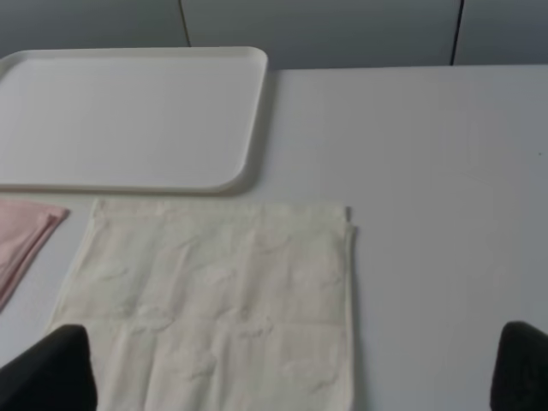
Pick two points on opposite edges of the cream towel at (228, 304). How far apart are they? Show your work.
True span ≈ 24.6 cm
Edges: (56, 304), (350, 304)
Apparent span = 350 - 56 = 294 px
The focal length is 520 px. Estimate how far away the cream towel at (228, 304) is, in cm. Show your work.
Depth = focal length · true span / apparent span = 520 · 24.6 / 294 = 43.5 cm
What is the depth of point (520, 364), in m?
0.10
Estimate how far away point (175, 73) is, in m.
0.67
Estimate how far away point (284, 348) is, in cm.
40.0
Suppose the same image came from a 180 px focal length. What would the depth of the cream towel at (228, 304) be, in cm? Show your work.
Depth = focal length · true span / apparent span = 180 · 24.6 / 294 = 15.1 cm
